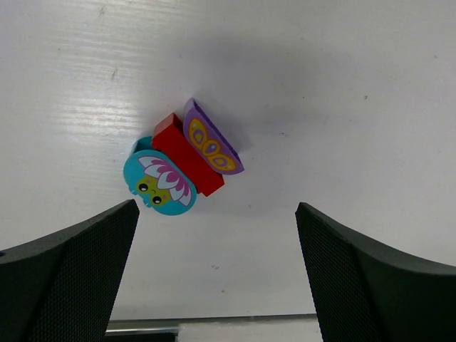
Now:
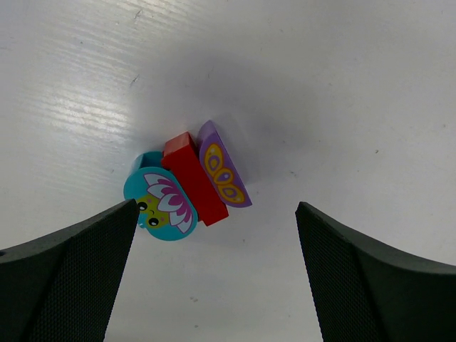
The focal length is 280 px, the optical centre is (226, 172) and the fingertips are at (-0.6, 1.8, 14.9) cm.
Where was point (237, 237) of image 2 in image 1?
[241, 202]
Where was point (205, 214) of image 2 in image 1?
[202, 186]
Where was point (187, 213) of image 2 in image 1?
[185, 187]
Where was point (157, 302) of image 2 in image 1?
[180, 273]
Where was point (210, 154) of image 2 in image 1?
[193, 129]
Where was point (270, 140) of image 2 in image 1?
[254, 106]
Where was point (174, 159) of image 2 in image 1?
[161, 139]
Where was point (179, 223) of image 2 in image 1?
[180, 197]
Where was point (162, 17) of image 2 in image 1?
[124, 9]
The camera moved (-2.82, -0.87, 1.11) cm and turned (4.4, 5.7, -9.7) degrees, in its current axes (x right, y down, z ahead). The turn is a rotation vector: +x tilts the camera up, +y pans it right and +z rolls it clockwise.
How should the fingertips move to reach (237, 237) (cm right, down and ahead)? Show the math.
In image 1: (241, 202)
Lens distortion: small
Without the rotation = (241, 202) rotated by (-4.4, -5.7, 9.7) degrees = (206, 224)
Disparity in x = 206 - 237 = -31 px
Pixels from centre = 206 - 226 = -20 px
Depth = (focal length × move right - pixels from centre × move ahead) / disparity = (280 × (-2.82) - (-20) × 1.11) / (-31) = (-789.6 - (-22.2)) / (-31) = -767.4 / (-31) = 24.8 cm
Right of the camera = (x - centre x) × depth / focal length = (237 - 226) × 24.8 / 280 = 1.0 cm
Down from the camera = (y - centre y) × depth / focal length = (237 - 172) × 24.8 / 280 = 5.8 cm
From the fingertips = (right, down, depth) - fingertips = (1.0, 5.8, 24.8) - (-0.6, 1.8, 14.9) = (1.6, 4.0, 9.9) cm
Would the fingertips close on that exact spot? no
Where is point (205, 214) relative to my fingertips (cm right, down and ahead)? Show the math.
In image 1: (202, 186)
Lens distortion: small
Without the rotation = (202, 186) rotated by (-4.4, -5.7, 9.7) degrees = (170, 201)
Disparity in x = 170 - 205 = -35 px
Pixels from centre = 170 - 226 = -56 px
Depth = (focal length × move right - pixels from centre × move ahead) / disparity = (280 × (-2.82) - (-56) × 1.11) / (-35) = (-789.6 - (-62.16)) / (-35) = -727.44 / (-35) = 20.8 cm
Right of the camera = (x - centre x) × depth / focal length = (205 - 226) × 20.8 / 280 = -1.6 cm
Down from the camera = (y - centre y) × depth / focal length = (214 - 172) × 20.8 / 280 = 3.1 cm
From the fingertips = (right, down, depth) - fingertips = (-1.6, 3.1, 20.8) - (-0.6, 1.8, 14.9) = (-1.0, 1.3, 5.9) cm
Would the fingertips close on that exact spot? no
